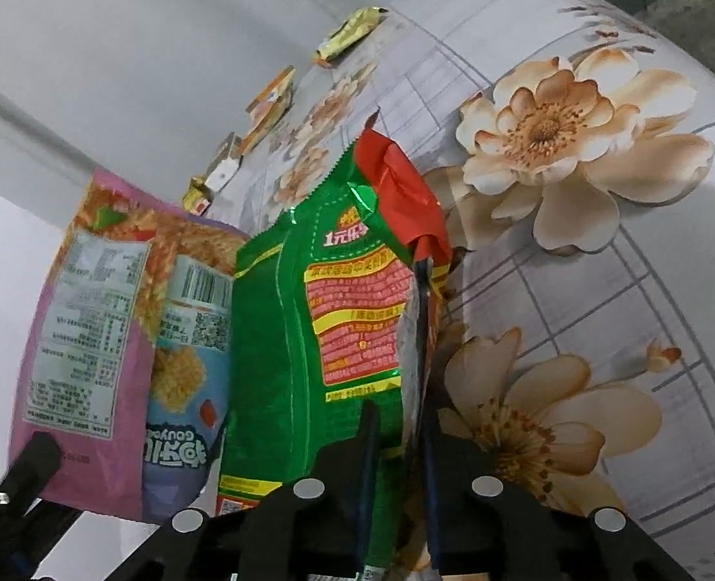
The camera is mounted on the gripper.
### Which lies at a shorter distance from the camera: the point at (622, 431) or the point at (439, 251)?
The point at (622, 431)

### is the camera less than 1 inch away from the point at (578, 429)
No

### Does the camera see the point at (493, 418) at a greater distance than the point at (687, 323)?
Yes

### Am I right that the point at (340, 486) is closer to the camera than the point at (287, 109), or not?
Yes

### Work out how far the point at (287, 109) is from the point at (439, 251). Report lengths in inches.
14.8 inches

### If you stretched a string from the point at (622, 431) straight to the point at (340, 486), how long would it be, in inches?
2.7 inches

